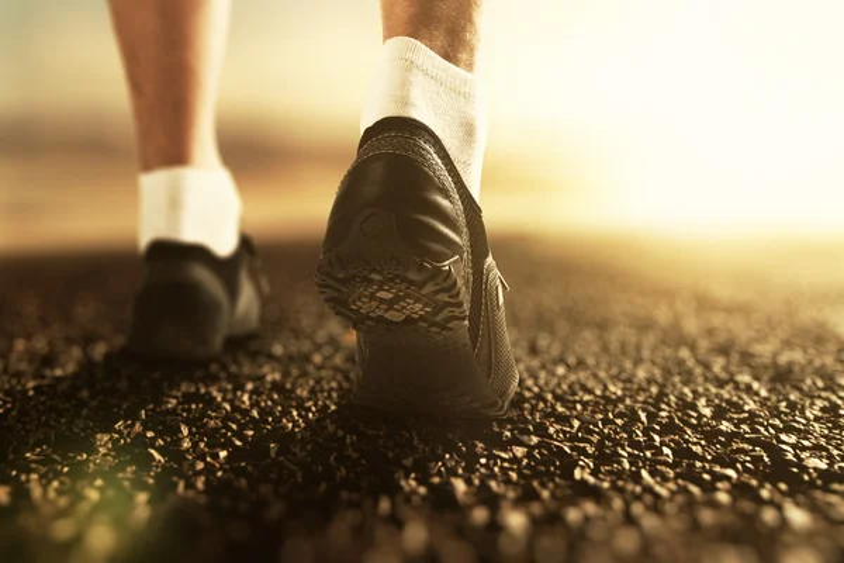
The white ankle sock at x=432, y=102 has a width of 3 inches.
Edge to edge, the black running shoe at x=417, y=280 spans 4 inches.
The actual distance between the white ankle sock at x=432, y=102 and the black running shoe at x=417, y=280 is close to 5 inches.
